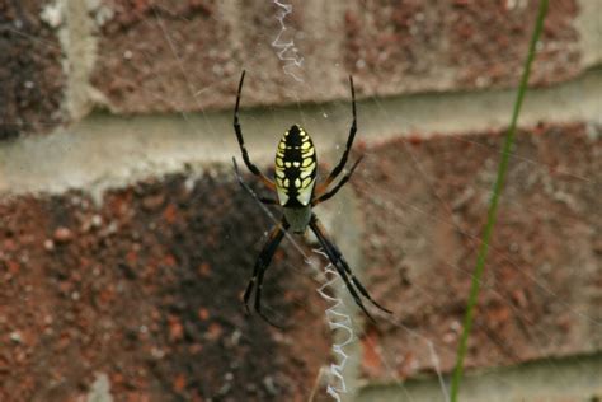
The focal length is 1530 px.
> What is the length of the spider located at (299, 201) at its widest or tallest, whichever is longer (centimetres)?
6.0 centimetres.
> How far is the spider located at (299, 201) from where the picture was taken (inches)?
14.6 inches.
